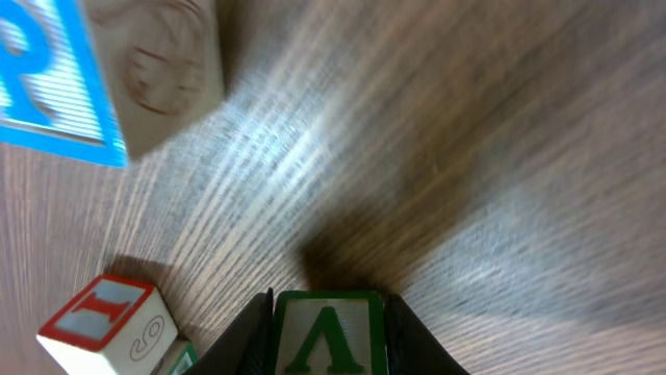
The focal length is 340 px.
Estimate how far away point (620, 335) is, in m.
0.082
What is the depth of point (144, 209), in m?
0.107
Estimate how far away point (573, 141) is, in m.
0.061
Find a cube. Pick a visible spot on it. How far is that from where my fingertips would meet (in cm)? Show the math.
Where the fingertips would meet: pixel (328, 311), depth: about 9.5 cm
Cube: pixel (329, 322), depth: about 8.2 cm
Forward = object depth - fingertip depth = 8.2 - 9.5 = -1.3 cm
Right of the fingertips: about 0.0 cm
Down from the fingertips: about -0.2 cm
Straight-line distance = sqrt(forward^2 + right^2 + down^2) = sqrt((-1.3)^2 + 0.0^2 + (-0.2)^2) = 1.3 cm
